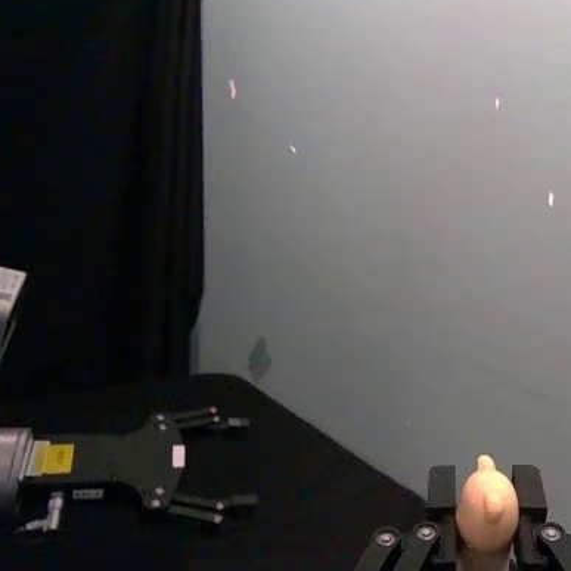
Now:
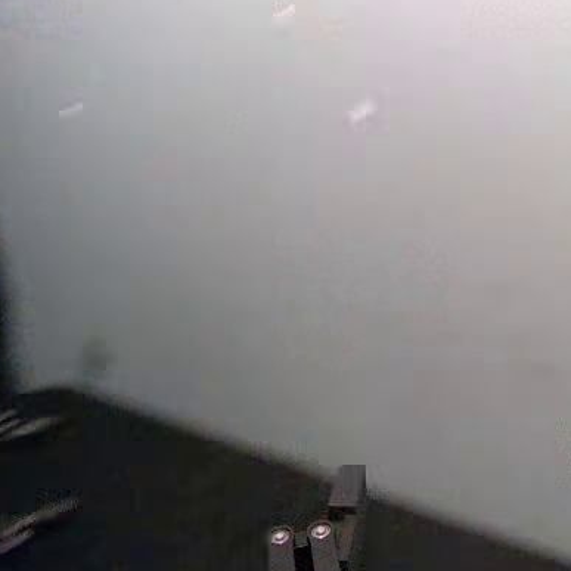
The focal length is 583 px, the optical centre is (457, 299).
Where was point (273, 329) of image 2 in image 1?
[427, 369]
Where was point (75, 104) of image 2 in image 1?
[298, 142]
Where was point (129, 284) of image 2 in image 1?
[307, 300]
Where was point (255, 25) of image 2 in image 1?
[468, 105]
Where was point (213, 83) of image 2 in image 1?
[420, 146]
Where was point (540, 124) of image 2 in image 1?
out of view
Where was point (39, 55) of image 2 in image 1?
[277, 98]
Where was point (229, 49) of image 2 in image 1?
[440, 120]
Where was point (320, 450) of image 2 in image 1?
hidden
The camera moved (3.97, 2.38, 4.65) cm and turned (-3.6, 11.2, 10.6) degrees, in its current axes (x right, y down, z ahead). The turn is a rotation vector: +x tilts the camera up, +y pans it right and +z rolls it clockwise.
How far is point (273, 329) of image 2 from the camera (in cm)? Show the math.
Same point in image 1: (427, 369)
Lens distortion: small
Corrected for the turn = (427, 369) rotated by (3.6, -11.2, -10.6) degrees = (322, 349)
Shift in x = 322 - 273 = 49 px
Pixels from centre = 322 - 457 = -135 px
Depth = (focal length · move right - pixels from centre · move ahead) / shift = (583 · 3.97 - (-135) · 4.65) / 49 = (2314.51 - (-627.75)) / 49 = 2942.26 / 49 = 60.0 cm
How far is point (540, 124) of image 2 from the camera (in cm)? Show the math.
Same point in image 1: out of view, so can't triangulate
Estimated depth ≈ 41.5 cm
